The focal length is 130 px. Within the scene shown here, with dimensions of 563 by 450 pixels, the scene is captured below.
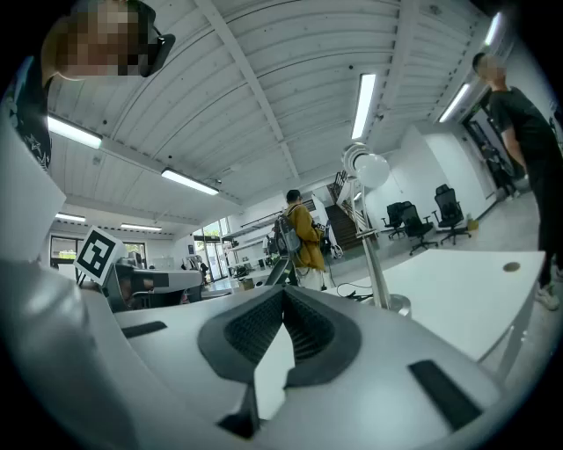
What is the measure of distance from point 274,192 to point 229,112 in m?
2.51

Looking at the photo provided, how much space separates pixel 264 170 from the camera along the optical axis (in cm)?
297.1

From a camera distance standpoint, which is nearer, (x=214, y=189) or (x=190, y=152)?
(x=190, y=152)

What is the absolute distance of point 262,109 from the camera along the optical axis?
1.43 m

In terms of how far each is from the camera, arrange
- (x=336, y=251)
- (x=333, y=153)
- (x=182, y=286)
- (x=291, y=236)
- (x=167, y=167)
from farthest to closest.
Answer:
(x=336, y=251) → (x=333, y=153) → (x=167, y=167) → (x=291, y=236) → (x=182, y=286)

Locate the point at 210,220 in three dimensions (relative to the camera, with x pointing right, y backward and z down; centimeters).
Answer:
(-255.9, -433.0, -10.1)

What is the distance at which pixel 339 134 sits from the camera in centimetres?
234.4

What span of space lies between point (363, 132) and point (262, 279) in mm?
4358

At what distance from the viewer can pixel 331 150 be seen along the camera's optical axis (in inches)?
112.29

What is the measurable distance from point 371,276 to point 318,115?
2487 mm

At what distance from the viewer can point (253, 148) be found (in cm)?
225.0

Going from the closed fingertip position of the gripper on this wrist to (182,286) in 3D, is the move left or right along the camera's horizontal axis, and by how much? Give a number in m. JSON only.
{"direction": "left", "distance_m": 0.132}

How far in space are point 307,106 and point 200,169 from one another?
87.20 inches

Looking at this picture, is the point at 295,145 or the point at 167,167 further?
the point at 295,145

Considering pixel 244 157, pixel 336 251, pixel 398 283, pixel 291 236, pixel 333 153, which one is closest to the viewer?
pixel 398 283

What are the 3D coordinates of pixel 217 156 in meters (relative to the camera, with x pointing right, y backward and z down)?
(-1.207, -2.148, -1.214)

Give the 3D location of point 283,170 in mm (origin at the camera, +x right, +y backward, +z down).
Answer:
(1, -3197, -1328)

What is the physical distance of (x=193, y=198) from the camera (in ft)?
9.96

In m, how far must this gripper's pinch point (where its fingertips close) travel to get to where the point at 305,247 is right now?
1.20

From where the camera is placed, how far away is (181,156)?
1795 mm

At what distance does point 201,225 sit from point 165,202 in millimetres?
1724

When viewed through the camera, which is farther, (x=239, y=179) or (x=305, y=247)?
(x=239, y=179)

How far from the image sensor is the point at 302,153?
8.994 feet

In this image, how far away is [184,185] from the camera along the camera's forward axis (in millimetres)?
2465

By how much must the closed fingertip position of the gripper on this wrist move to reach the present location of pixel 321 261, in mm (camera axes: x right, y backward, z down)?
(383, -1161, 329)

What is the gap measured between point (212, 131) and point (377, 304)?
245.8 cm

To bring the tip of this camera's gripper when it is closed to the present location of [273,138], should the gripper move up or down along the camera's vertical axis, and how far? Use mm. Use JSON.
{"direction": "up", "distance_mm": 1554}
